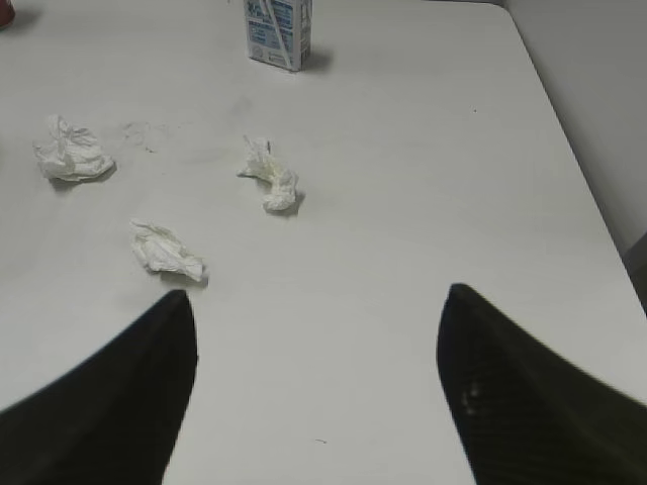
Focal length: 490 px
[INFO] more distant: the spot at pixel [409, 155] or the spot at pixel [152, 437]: the spot at pixel [409, 155]
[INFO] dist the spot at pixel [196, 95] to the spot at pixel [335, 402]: 34 cm
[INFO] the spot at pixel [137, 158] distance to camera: 45 cm
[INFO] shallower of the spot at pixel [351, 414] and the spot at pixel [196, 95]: the spot at pixel [351, 414]
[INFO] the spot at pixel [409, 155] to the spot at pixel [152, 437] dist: 41 cm
